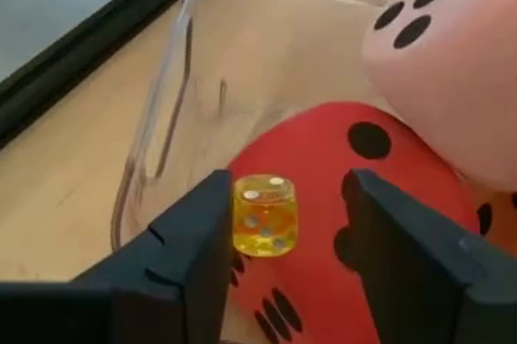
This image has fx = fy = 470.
Operator: If you stood opposite the camera facing the lens, which side is the container at pixel x=175, y=92 on, right or left?
Robot: right
Operator: In standard image coordinates, is the x value of the container at pixel x=175, y=92 greater than half the image width?
Robot: no
Operator: With x growing to the right, is centre_x minus the pink die at pixel x=511, y=17's x less than zero?
Robot: yes
Operator: In the camera image, which side of the pink die at pixel x=511, y=17, right or left, is the one nearer the gripper?
Robot: left
